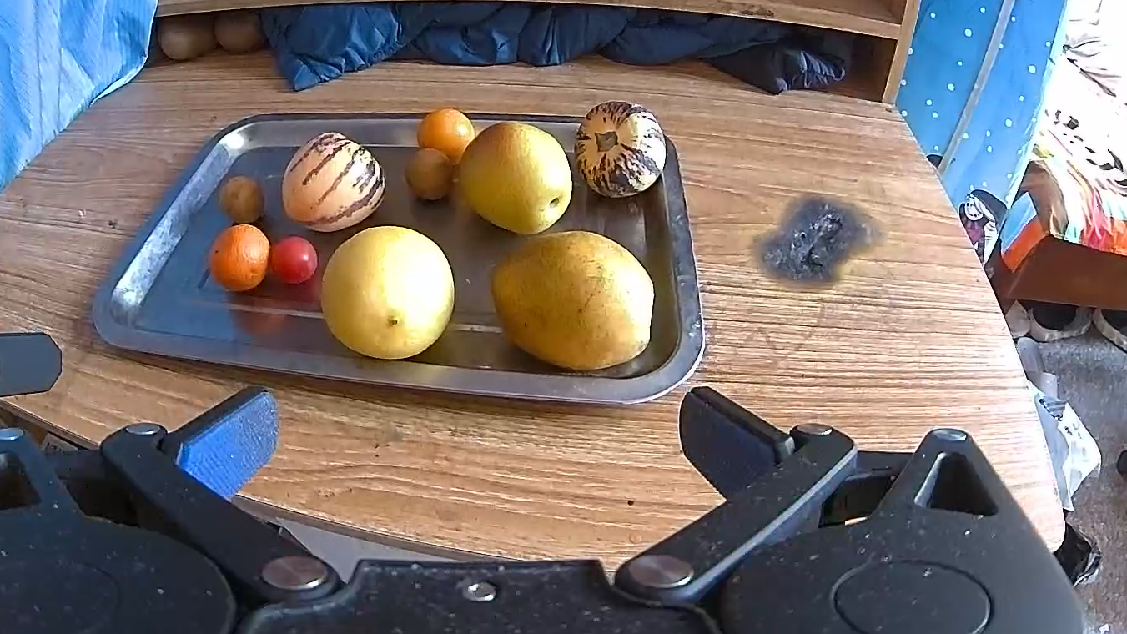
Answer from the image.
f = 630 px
Question: Does a push to the left in the image carry the yellow-green mango away from or toward the red cherry tomato @ (294, 260)?
A. away from B. toward
Answer: B

Question: Suppose the small orange @ (240, 258) and the yellow-green mango swapped spots. In the image, which side of the small orange @ (240, 258) would the yellow-green mango then be on: left or right?
A. left B. right
Answer: A

